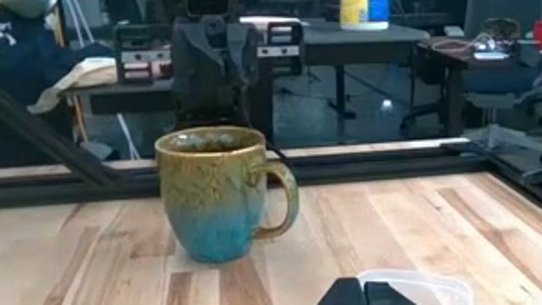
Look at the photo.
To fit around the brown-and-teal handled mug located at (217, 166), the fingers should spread 119 mm.
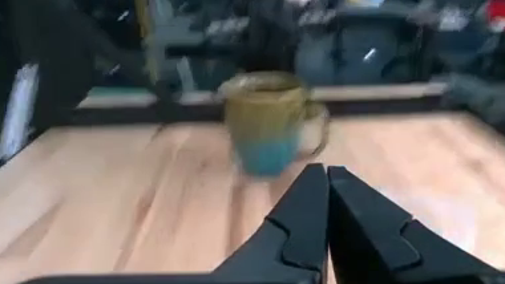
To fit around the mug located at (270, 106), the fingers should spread 111 mm.
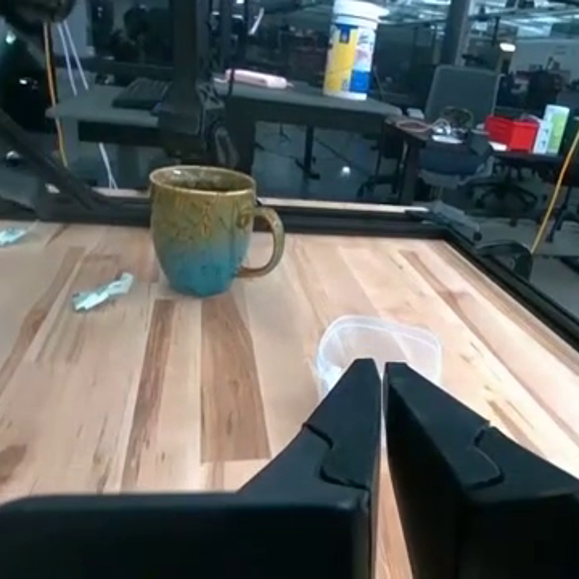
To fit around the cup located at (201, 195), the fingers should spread 126 mm.
